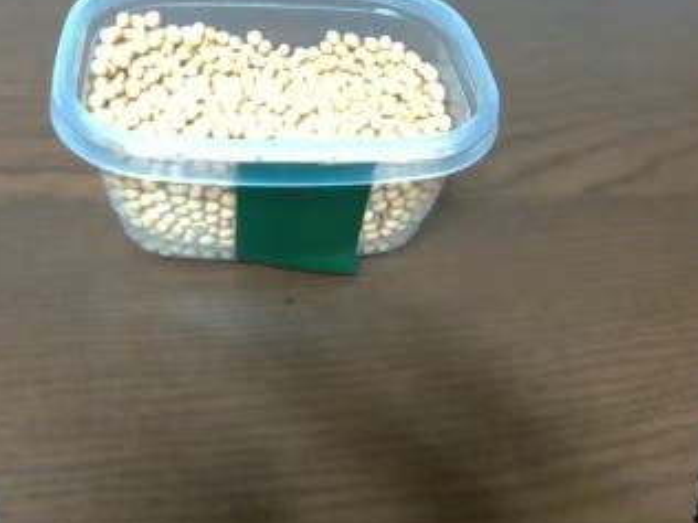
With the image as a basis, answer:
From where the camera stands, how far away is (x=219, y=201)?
0.252m

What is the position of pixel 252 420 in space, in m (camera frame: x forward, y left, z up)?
(0.245, 0.033, -0.054)

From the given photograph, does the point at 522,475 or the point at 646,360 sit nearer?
the point at 522,475

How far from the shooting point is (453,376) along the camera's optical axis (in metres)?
0.269

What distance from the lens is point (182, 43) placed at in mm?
286

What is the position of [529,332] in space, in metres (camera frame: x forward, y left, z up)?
(0.287, -0.071, -0.028)

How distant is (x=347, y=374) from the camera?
263 mm

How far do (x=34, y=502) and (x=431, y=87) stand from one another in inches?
8.45

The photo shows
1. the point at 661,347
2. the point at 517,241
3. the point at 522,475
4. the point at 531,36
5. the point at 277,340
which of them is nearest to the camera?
the point at 522,475

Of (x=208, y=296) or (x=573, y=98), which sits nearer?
(x=208, y=296)

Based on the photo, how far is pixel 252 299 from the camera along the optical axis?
0.280m

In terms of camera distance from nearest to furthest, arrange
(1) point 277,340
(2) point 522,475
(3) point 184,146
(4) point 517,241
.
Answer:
(3) point 184,146, (2) point 522,475, (1) point 277,340, (4) point 517,241

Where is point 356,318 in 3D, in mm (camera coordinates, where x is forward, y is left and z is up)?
(280, -3, -22)

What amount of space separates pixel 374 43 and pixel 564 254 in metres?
0.125

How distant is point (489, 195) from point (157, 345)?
6.63 inches

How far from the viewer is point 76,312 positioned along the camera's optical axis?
265mm

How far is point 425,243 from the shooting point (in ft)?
1.024

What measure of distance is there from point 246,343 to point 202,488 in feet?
0.191

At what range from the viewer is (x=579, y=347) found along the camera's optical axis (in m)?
0.285

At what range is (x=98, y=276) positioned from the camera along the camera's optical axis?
27.7cm

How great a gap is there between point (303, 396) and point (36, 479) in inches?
3.57

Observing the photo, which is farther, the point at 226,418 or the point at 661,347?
the point at 661,347

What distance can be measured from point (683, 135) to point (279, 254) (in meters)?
0.247
